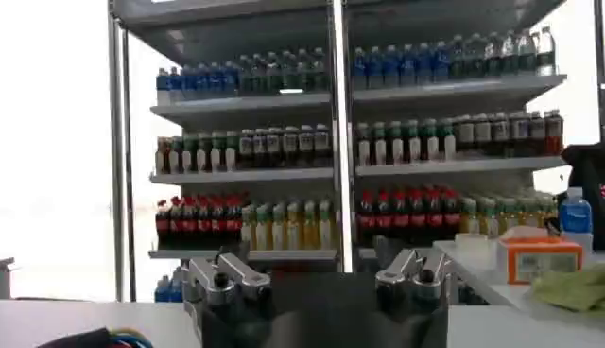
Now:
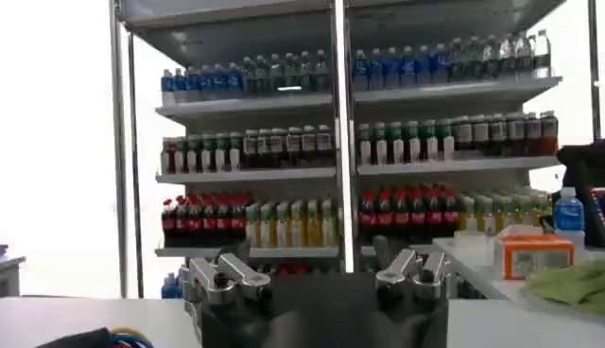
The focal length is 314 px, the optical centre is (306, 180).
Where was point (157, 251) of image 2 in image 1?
[150, 252]
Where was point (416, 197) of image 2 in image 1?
[416, 198]
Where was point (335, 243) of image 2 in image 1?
[332, 245]
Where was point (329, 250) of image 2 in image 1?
[326, 252]
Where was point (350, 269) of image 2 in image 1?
[349, 271]
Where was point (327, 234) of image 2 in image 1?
[324, 236]
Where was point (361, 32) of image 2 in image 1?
[360, 30]
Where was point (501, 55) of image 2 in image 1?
[504, 53]
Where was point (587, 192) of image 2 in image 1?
[596, 192]
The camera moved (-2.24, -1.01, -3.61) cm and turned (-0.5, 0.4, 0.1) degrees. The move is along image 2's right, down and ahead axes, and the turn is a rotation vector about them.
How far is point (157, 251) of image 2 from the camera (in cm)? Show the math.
Same point in image 1: (150, 252)
Lens distortion: small
With the camera's turn undone = (150, 252) rotated by (0.5, -0.4, -0.1) degrees = (148, 250)
Disparity in x = 148 - 157 = -9 px, too small to triangulate
Depth by eye ≈ 151.4 cm
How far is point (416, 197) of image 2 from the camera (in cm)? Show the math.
Same point in image 1: (416, 198)
Lens distortion: small
With the camera's turn undone = (416, 198) rotated by (0.5, -0.4, -0.1) degrees = (414, 195)
Disparity in x = 414 - 416 = -2 px, too small to triangulate
Depth by eye ≈ 139.8 cm
